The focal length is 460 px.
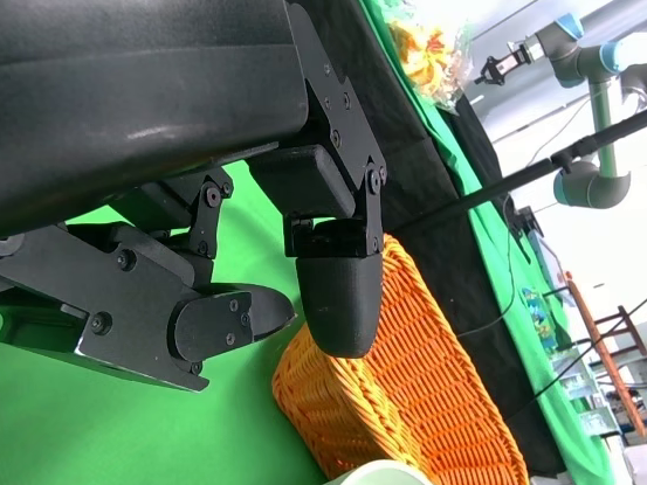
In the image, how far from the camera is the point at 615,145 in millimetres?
1264

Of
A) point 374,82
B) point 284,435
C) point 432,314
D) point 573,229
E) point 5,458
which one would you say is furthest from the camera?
point 573,229

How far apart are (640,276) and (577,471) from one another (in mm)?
1324

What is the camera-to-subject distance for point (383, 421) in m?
0.265

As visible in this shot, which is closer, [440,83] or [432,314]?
[432,314]

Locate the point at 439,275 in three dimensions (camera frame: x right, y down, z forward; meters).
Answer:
(0.218, 0.062, 0.869)

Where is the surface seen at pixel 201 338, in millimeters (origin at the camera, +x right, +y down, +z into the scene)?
(-27, 22, 102)

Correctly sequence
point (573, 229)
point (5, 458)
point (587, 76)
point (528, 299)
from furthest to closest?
point (573, 229) > point (587, 76) > point (528, 299) > point (5, 458)

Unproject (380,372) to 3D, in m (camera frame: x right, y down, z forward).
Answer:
(0.055, 0.124, 0.437)

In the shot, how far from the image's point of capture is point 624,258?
6.176 feet

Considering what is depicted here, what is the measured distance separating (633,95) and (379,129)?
42.86 inches

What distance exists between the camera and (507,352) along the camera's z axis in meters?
0.876

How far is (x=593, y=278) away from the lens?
76.59 inches

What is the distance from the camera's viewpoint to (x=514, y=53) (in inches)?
49.57

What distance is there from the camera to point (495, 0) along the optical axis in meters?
1.625

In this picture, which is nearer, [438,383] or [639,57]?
[438,383]

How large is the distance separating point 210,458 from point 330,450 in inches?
3.53

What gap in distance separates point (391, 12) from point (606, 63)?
699 millimetres

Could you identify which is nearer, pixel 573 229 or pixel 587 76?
pixel 587 76

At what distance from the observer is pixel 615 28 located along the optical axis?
1364mm

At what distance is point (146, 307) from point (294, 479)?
0.257 metres

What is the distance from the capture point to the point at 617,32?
137.0 centimetres

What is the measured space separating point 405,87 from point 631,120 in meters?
0.353
